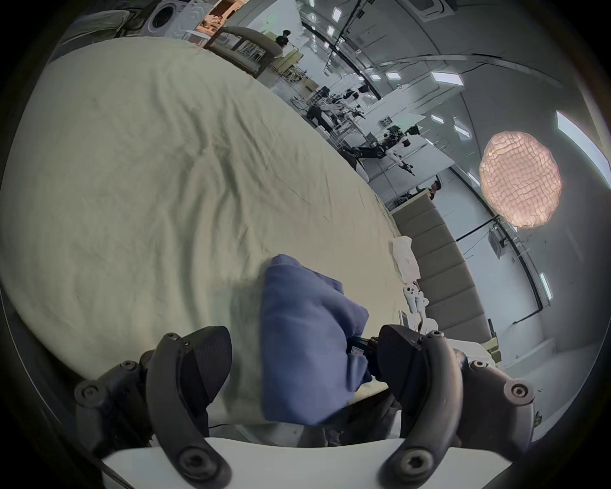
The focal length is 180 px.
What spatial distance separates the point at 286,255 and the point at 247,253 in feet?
0.195

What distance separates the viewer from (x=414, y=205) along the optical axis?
1234mm

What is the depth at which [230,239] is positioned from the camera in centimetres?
20.2

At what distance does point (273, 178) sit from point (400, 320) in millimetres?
568

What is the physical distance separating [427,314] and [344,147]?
270.7 centimetres

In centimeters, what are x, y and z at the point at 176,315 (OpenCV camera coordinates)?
(-11.2, 6.1, 12.1)

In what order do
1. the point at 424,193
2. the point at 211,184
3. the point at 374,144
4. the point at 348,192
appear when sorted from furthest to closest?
the point at 374,144
the point at 424,193
the point at 348,192
the point at 211,184

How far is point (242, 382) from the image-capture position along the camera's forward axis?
0.131m

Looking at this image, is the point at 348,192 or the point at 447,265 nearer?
the point at 348,192

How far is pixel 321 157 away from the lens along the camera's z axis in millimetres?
650

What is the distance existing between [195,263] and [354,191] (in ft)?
2.486

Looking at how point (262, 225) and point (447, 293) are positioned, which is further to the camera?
point (447, 293)

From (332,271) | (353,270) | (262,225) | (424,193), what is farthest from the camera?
(424,193)

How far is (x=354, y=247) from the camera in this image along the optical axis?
0.472m

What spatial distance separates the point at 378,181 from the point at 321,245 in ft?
11.829

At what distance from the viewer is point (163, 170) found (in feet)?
0.528

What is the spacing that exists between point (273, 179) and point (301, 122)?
2.037ft

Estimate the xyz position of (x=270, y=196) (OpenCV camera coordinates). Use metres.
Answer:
(-0.062, -0.083, 0.297)

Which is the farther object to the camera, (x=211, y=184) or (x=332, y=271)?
(x=332, y=271)

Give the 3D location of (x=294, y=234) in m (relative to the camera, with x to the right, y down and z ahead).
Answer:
(-0.020, -0.017, 0.300)

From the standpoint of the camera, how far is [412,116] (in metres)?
3.015

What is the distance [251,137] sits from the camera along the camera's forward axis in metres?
0.341

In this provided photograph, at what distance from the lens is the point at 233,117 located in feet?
1.063
